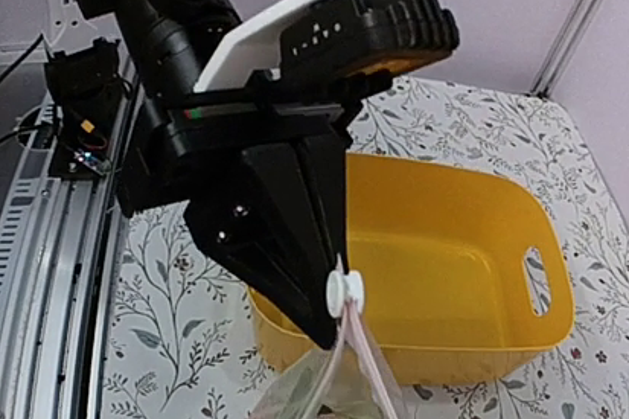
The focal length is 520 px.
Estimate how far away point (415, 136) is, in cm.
73.0
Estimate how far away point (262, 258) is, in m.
0.212
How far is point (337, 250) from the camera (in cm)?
19.0
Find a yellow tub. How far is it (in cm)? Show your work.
Pixel: (443, 236)
Edges: (360, 270), (564, 265)
Apparent size = sqrt((564 - 360)^2 + (270 - 265)^2) = 204 px
Real size: about 22.2 cm
Depth = focal length * real size / apparent size = 520 * 22.2 / 204 = 56.6 cm
